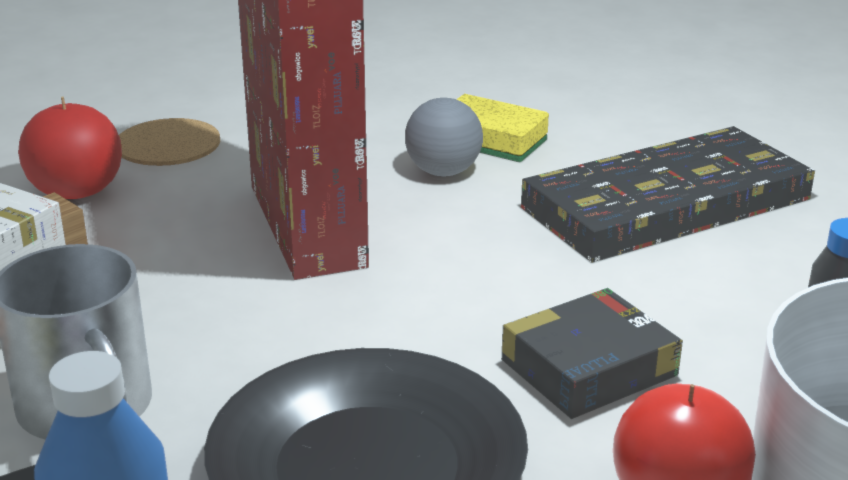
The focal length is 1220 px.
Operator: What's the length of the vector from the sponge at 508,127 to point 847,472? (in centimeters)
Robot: 52.6
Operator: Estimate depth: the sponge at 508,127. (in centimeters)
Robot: 107.3
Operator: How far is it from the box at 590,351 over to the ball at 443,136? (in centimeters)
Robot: 29.6
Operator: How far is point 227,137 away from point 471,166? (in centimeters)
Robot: 22.9
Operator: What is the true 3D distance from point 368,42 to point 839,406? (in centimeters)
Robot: 72.7
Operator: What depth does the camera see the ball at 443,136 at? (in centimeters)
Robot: 100.8
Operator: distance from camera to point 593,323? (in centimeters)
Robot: 80.0
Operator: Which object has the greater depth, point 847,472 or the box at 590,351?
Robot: box at 590,351
